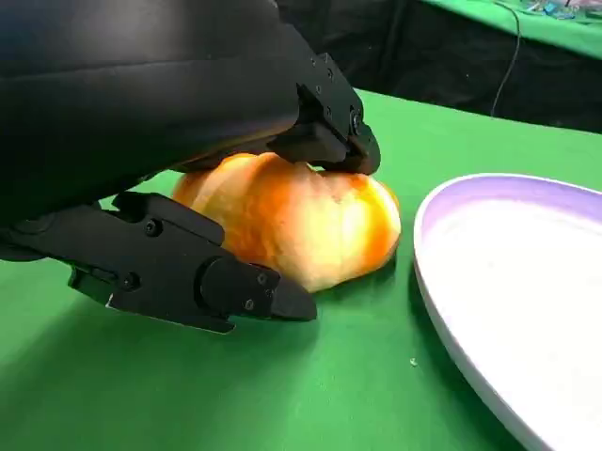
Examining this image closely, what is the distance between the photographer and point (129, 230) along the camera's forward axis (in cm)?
8.2

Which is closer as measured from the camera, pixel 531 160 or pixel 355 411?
pixel 355 411

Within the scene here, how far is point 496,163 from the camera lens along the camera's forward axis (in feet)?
1.048

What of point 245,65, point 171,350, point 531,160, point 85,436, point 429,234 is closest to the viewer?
point 245,65

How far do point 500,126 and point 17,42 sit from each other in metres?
0.452

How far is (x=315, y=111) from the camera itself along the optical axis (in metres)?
0.114

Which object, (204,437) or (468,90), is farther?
(468,90)

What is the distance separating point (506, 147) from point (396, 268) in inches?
9.95

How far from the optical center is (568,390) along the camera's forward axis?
13.3 centimetres

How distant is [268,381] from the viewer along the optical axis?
0.126 meters

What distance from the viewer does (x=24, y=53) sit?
49 mm

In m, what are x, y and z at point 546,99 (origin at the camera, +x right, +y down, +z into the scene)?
(0.473, -0.254, 0.723)

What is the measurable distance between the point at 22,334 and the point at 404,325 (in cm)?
14.3

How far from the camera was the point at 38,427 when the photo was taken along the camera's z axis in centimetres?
10.5

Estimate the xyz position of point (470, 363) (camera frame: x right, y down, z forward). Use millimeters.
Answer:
(50, 41, 111)

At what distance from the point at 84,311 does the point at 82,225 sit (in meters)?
0.082

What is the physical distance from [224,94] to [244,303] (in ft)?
0.191

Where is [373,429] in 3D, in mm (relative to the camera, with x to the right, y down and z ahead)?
(21, 64, 115)

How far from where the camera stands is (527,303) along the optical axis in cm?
17.0

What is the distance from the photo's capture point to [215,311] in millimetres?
99

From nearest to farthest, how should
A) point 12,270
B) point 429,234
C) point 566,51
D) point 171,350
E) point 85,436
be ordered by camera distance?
point 85,436
point 171,350
point 12,270
point 429,234
point 566,51

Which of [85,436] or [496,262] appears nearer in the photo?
[85,436]

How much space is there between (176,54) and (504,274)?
0.597 feet
